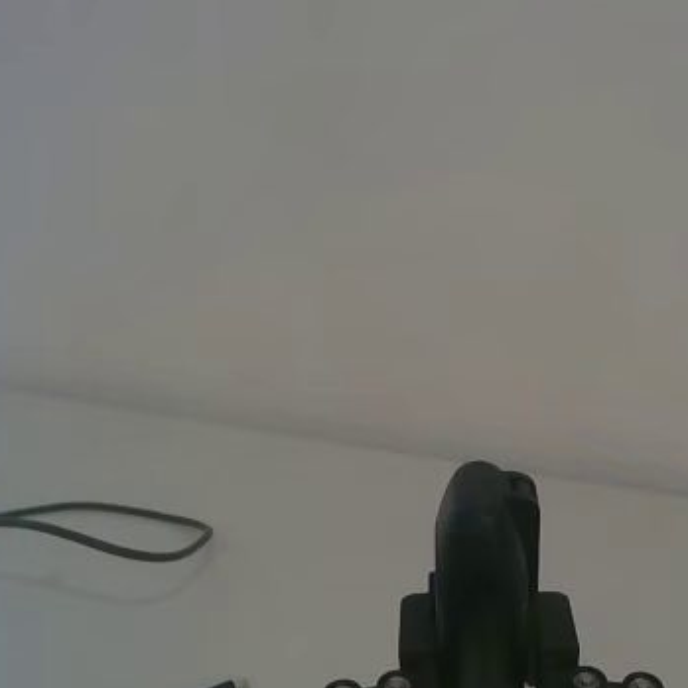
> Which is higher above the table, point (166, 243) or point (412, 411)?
Point (166, 243).
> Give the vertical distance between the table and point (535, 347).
Approximately 0.092 m.
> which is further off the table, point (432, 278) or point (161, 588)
Point (432, 278).
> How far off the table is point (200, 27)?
Approximately 0.303 m.
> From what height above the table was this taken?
Approximately 0.262 m.
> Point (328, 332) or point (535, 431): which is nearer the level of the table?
Point (535, 431).
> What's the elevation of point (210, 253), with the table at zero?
Approximately 0.143 m.
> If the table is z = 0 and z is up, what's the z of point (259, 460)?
Approximately 0.000 m.
